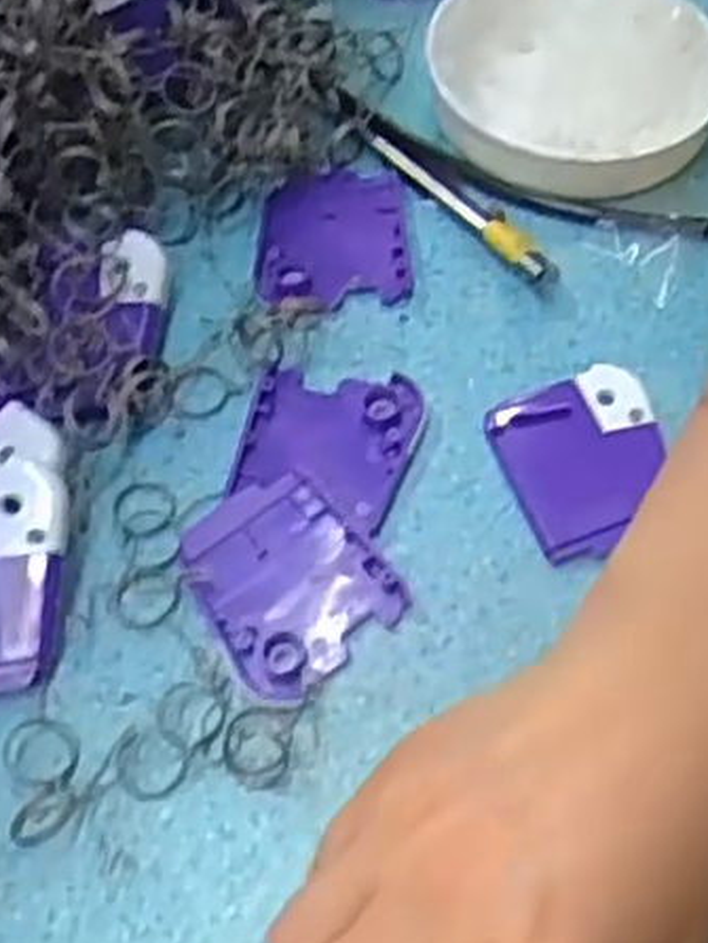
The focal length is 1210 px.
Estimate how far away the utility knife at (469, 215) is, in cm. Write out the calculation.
Opposite edges: (367, 134), (549, 275)
Real size parallel to the image plane: about 8.0 cm
Size in pixels = sqrt((549 - 367)^2 + (275 - 134)^2) = 230 px
Distance = focal length * real size / size in pixels = 1210 * 8.0 / 230 = 42.1 cm
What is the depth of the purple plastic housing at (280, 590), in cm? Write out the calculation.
Opposite edges: (217, 504), (344, 665)
Real size parallel to the image plane: about 5.9 cm
Size in pixels = sqrt((344 - 217)^2 + (665 - 504)^2) = 205 px
Distance = focal length * real size / size in pixels = 1210 * 5.9 / 205 = 34.8 cm
